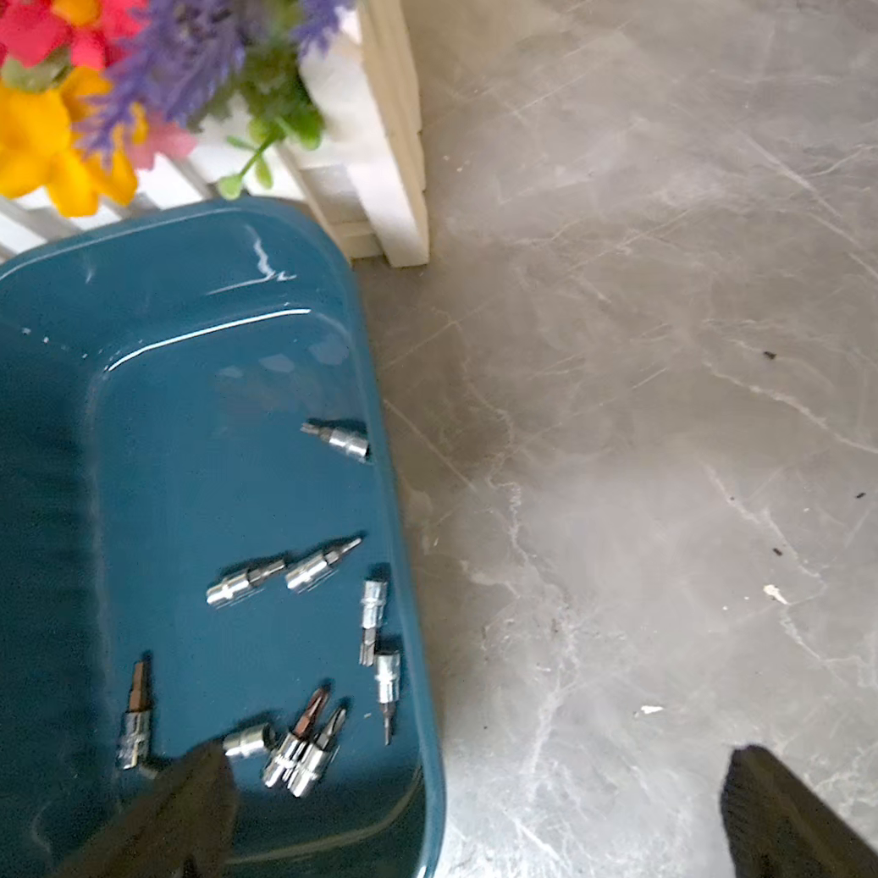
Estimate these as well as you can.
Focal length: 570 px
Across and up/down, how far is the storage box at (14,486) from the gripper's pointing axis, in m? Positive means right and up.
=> [-0.19, -0.03]
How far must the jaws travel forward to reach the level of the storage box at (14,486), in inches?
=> 5
